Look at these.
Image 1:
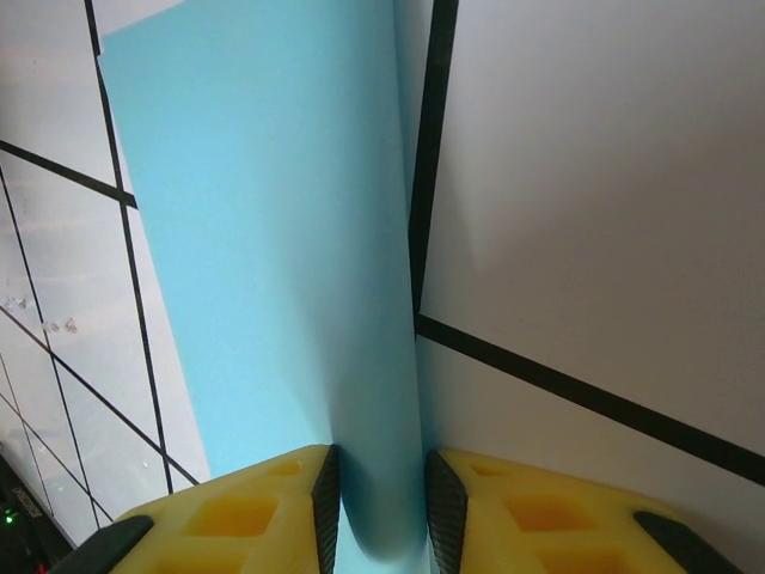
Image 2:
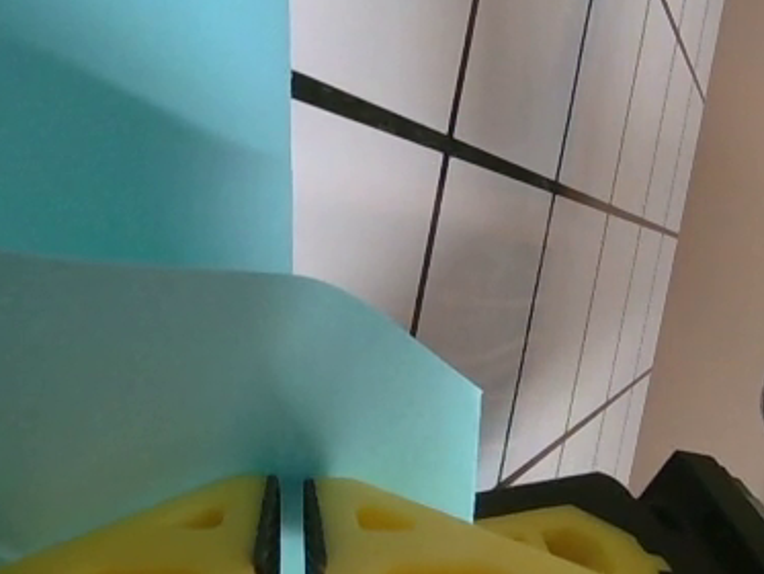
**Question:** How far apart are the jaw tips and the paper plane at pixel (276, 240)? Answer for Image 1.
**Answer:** 5.1 cm

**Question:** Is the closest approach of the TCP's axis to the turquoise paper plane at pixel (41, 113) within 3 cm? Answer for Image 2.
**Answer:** no

